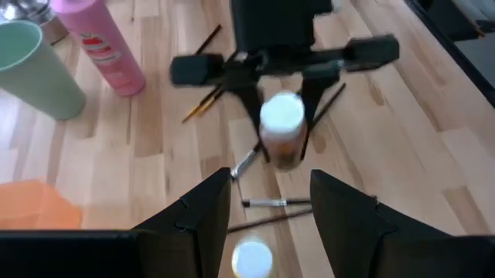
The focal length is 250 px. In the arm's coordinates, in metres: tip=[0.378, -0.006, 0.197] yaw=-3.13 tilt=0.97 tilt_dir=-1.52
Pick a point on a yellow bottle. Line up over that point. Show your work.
Yellow bottle: at (251, 259)
Going straight down, the gripper lands at: (271, 263)
Gap right in the image ≈ -0.014 m
Gap up in the image ≈ -0.015 m
Image right, in the arm's axes = (cos(yaw), sin(yaw)) = (cos(-3.13), sin(-3.13)) = (-1.000, -0.012)
Image up, in the arm's axes = (-sin(yaw), cos(yaw)) = (0.012, -1.000)
Move = gap right · image right + gap up · image up = -0.014 · (-1.000, -0.012) + (-0.015) · (0.012, -1.000) = (0.014, 0.015) m
Target = tip + move = (0.378, -0.006) + (0.014, 0.015) = (0.392, 0.009) m
Length of the move = √(0.014² + 0.015²) = 0.021 m
Lined up to begin with (within 0.02 m)? 0.021 ≥ 0.02, so no
